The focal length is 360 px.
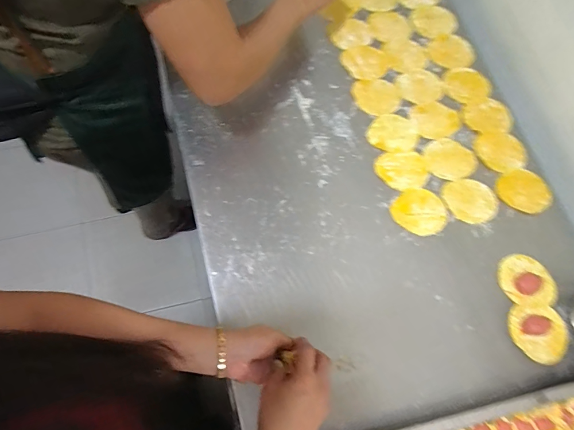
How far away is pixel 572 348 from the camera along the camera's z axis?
0.576m

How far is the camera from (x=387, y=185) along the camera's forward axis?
2.057 ft

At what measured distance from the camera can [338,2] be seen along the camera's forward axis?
2.383 feet

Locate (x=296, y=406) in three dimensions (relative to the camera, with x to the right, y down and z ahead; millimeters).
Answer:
(9, 195, 359)

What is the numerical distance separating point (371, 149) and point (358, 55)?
19.1cm

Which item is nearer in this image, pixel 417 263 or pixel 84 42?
pixel 84 42

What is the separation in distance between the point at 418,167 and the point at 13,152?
1.378 m

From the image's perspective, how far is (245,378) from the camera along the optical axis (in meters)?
0.412

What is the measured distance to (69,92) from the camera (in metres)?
0.477

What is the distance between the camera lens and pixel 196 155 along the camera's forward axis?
1.959 ft

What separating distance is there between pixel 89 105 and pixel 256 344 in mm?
410

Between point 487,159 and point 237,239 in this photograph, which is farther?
point 487,159

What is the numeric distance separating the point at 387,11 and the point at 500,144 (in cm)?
33.4

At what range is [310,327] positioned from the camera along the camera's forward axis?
51.8 cm

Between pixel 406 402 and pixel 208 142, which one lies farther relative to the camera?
pixel 208 142

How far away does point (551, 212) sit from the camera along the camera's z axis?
63.9 cm

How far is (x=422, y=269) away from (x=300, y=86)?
0.372 meters

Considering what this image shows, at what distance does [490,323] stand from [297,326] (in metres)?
0.290

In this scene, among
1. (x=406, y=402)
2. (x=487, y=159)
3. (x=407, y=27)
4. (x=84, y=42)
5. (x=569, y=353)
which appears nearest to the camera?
(x=84, y=42)

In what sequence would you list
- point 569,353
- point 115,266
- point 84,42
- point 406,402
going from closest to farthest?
1. point 84,42
2. point 406,402
3. point 569,353
4. point 115,266

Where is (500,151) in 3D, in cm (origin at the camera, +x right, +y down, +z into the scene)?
(36.2, -10.6, 67.3)

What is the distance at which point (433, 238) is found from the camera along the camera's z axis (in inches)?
23.63

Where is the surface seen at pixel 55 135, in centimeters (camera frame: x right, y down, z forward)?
(-35.3, -12.1, 52.7)
